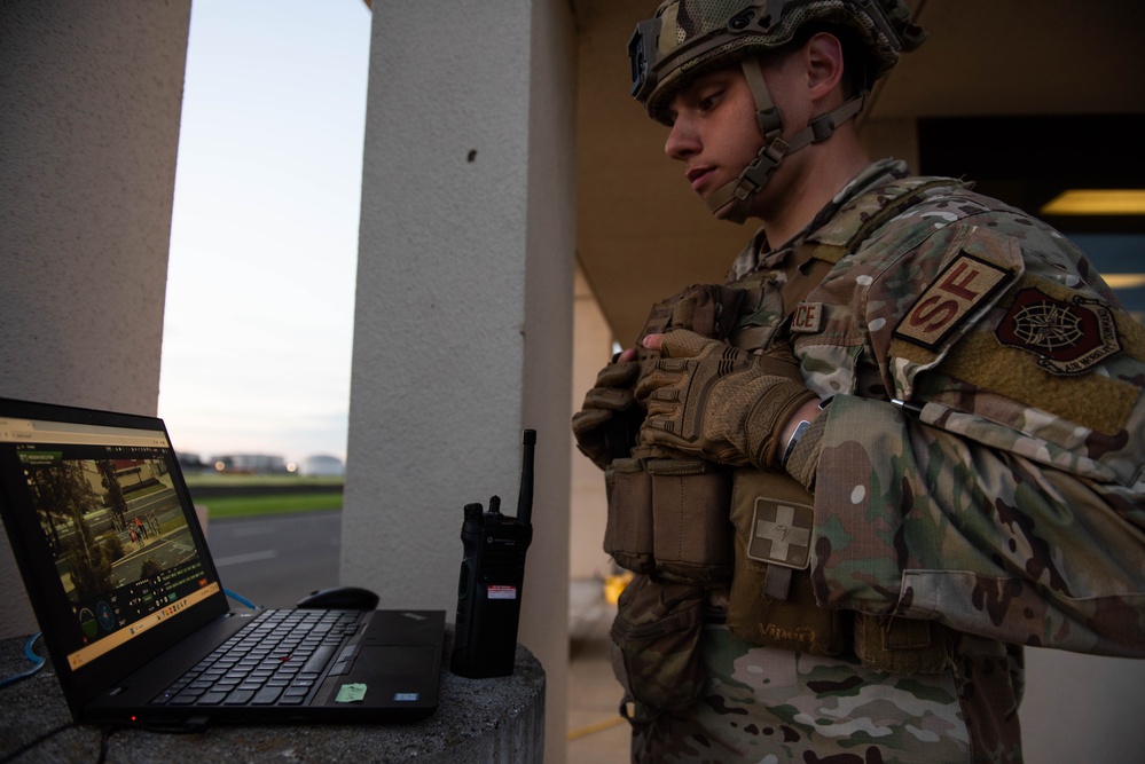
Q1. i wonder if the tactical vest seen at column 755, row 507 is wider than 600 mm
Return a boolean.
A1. false

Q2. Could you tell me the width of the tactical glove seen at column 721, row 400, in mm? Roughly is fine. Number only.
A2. 117

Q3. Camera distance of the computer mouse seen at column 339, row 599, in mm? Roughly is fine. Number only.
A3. 919

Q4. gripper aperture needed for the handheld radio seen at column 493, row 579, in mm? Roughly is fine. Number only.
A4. 58

